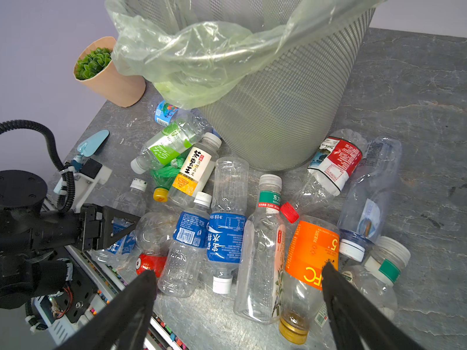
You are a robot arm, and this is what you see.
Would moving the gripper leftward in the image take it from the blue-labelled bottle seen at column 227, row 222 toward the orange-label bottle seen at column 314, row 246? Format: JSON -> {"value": "no"}
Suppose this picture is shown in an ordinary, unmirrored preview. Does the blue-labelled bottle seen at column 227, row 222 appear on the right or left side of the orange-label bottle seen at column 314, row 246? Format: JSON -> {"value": "left"}
